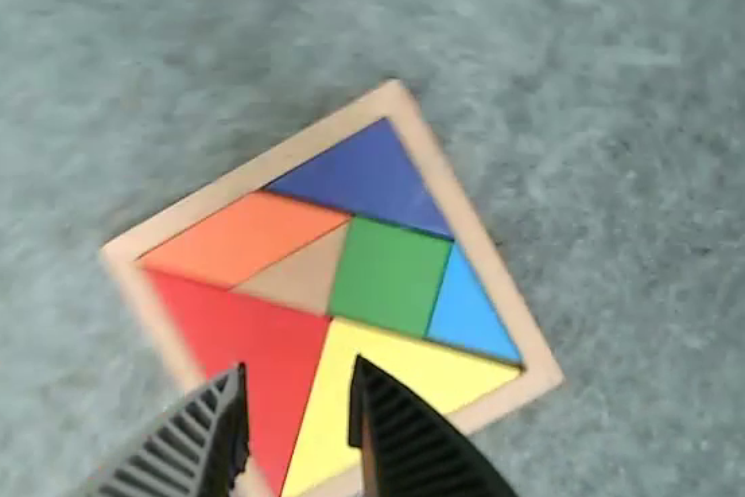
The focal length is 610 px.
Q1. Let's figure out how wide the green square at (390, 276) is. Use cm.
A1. 3.7 centimetres.

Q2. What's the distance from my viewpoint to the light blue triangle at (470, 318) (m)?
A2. 0.213 metres.

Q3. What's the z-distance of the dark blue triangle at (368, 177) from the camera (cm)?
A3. 21.3 centimetres.

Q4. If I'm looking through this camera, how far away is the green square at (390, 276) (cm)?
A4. 21.3 centimetres.

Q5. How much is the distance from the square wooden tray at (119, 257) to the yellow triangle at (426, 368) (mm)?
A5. 116 millimetres.

